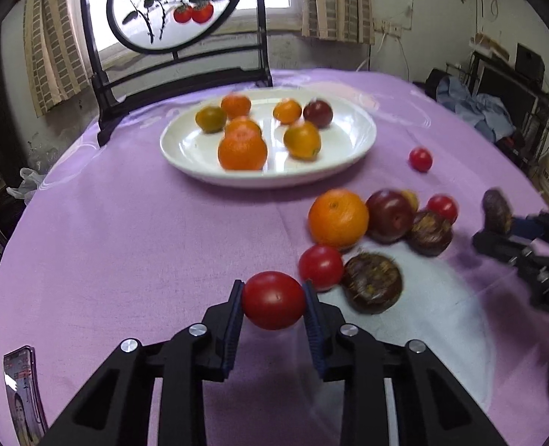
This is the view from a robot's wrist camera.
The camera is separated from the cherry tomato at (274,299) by 9.8 centimetres.
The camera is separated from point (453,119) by 35.0 centimetres.
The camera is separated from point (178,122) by 26.7 centimetres.
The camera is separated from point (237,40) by 76.2 centimetres.
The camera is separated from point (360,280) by 12.7 centimetres.
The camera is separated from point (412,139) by 27.9 centimetres.
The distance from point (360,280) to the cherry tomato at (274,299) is 5.9 centimetres.
